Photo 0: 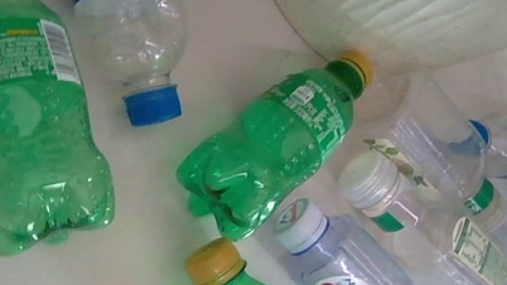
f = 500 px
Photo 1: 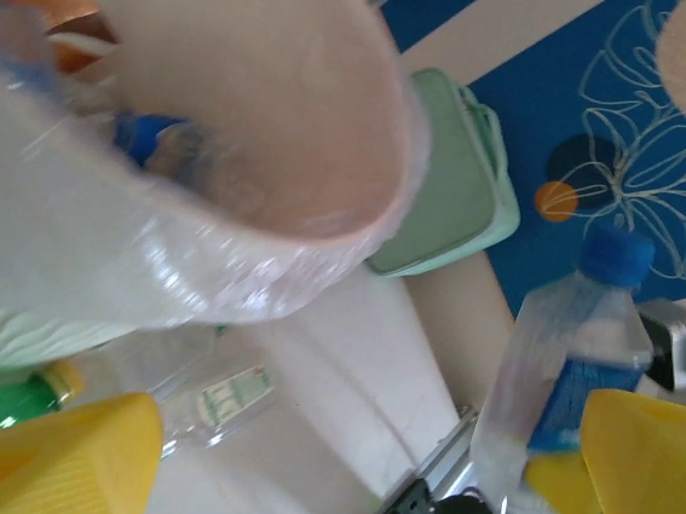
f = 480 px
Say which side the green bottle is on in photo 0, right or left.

left

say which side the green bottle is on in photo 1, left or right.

left

